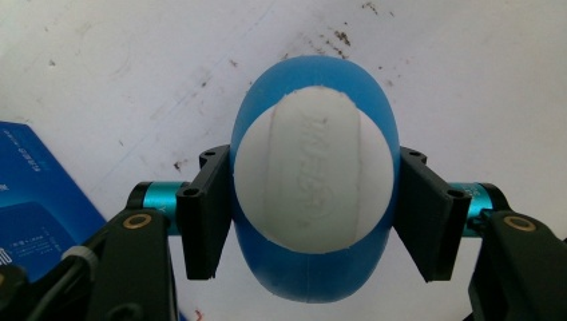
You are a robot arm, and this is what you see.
Relative to the camera, the white cap at (312, 179) sits at a depth of 74 mm.
The spot at (330, 46) lies at a distance from the white cap at (312, 179) of about 200 mm.
The distance from the camera to the spot at (330, 46) is 244 mm.
Between the spot at (179, 270) and the spot at (282, 226), the object deeper in the scene is the spot at (179, 270).
Of the two, the spot at (511, 150) and the spot at (60, 80), the one nearest the camera is the spot at (511, 150).
